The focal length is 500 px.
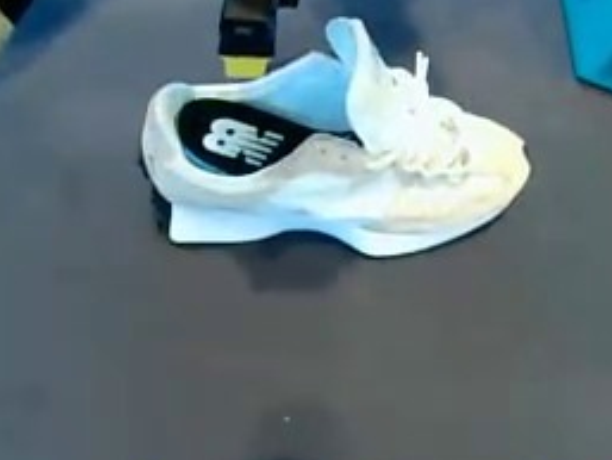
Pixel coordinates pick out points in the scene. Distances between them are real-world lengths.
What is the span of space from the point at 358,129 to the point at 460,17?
1.000 ft

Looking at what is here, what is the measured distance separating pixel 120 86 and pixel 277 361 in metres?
0.305

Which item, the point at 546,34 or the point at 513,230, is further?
the point at 546,34

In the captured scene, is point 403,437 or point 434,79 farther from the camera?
point 434,79

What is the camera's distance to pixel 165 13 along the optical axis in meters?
0.498

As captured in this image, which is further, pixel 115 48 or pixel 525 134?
pixel 115 48

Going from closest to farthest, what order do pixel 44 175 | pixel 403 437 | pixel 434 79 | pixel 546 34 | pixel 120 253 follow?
pixel 403 437 → pixel 120 253 → pixel 44 175 → pixel 434 79 → pixel 546 34

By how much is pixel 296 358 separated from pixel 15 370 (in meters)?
0.232

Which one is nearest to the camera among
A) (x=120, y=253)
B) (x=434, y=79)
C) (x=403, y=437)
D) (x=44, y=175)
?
(x=403, y=437)

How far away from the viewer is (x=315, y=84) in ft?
1.111

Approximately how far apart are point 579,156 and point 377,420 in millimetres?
314

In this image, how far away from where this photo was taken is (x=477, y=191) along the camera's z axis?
0.349 m

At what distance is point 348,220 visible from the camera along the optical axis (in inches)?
13.81

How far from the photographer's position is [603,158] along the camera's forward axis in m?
0.430

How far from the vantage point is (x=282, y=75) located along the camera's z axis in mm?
335

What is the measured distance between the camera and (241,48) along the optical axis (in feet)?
0.655

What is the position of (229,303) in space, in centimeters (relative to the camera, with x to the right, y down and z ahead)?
(-5.7, 5.4, 37.0)

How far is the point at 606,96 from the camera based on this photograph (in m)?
0.463

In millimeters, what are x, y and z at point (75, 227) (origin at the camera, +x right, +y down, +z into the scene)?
(-196, -8, 396)

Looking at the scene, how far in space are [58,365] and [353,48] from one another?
0.310m

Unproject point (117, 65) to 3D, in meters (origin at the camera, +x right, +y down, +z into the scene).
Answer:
(-0.191, -0.172, 0.468)

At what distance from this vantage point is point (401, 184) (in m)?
0.338

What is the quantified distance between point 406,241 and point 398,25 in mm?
254
